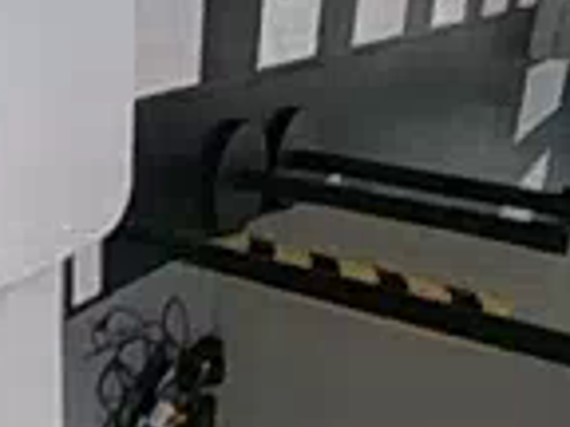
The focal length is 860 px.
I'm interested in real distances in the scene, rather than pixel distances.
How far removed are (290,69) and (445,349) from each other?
0.97 metres

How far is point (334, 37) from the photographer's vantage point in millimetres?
2887

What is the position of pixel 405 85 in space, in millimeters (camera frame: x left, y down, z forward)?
(-490, -537, 3749)

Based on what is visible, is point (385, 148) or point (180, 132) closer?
point (180, 132)

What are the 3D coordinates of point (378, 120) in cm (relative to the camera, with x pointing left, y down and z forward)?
(-35.5, -36.6, 352.9)

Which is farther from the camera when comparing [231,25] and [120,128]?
[231,25]

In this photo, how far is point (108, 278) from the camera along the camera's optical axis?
1.97 m

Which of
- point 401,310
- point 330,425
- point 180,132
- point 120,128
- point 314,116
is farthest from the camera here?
point 314,116

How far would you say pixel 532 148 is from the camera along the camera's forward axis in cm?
713.4

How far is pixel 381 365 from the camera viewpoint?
2.30m

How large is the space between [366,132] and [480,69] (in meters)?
1.70

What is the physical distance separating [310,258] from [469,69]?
2625 millimetres

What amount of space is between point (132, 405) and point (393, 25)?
1.90 metres

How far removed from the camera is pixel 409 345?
226.2 centimetres

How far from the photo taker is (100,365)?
6.568 ft

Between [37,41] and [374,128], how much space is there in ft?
10.02

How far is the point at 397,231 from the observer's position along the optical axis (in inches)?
111.11

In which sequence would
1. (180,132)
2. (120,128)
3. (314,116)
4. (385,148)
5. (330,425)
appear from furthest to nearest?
(385,148) > (314,116) > (330,425) > (180,132) > (120,128)

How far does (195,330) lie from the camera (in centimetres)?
240.3

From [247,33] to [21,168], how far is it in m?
1.92

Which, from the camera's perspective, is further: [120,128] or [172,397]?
[172,397]

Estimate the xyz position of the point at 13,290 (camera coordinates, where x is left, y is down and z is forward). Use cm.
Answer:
(18.0, 5.1, 55.2)

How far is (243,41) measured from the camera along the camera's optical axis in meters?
2.34
